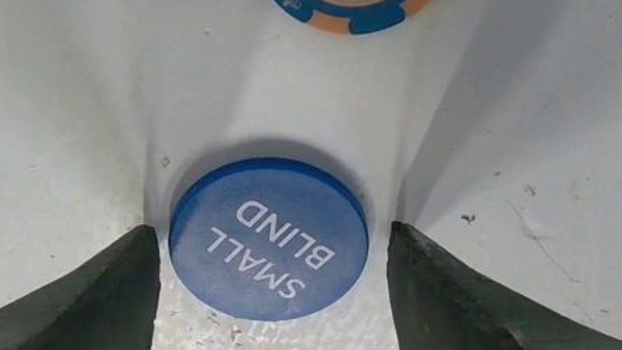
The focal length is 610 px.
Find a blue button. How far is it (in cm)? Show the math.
Pixel: (267, 225)
Endpoints: (169, 239), (367, 239)
Apparent size = 367 - 169 = 198 px
Actual size ~ 4.8 cm
Depth = focal length * actual size / apparent size = 610 * 4.8 / 198 = 14.8 cm
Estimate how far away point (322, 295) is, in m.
0.156
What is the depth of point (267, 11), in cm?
12.0
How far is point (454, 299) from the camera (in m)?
0.093
